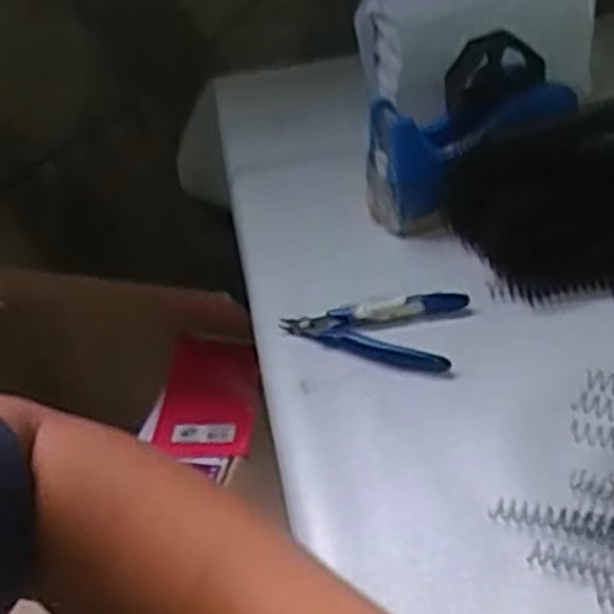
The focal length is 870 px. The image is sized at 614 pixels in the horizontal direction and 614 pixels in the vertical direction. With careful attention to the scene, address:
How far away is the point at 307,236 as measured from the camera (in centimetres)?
68.2

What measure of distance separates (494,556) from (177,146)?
74.6 cm

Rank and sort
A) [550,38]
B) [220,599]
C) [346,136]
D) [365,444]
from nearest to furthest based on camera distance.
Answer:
[220,599] < [365,444] < [550,38] < [346,136]

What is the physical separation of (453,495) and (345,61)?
1.944 feet

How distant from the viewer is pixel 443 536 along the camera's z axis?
17.68 inches

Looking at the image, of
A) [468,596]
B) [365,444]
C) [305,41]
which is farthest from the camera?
[305,41]

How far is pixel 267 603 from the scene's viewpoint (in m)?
0.274

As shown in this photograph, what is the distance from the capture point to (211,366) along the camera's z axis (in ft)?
2.496

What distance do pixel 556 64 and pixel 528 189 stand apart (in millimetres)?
151

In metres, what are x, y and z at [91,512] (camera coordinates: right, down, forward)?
(-0.074, 0.071, 0.300)

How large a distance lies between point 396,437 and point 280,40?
0.499m

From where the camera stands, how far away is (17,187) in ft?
3.236

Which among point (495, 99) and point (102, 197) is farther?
point (102, 197)

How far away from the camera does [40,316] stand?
0.811 metres

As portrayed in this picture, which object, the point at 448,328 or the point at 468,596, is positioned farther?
the point at 448,328

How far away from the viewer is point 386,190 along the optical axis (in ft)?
2.194

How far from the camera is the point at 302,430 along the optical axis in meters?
0.527

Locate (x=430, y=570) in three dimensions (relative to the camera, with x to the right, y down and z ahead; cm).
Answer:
(6.4, 13.7, 43.4)

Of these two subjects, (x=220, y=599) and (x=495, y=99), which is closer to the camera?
(x=220, y=599)

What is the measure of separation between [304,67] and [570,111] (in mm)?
356

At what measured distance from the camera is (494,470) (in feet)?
1.544

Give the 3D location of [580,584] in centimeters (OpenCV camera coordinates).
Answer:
(13.9, 14.0, 41.6)

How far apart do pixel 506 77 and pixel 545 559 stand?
15.17 inches
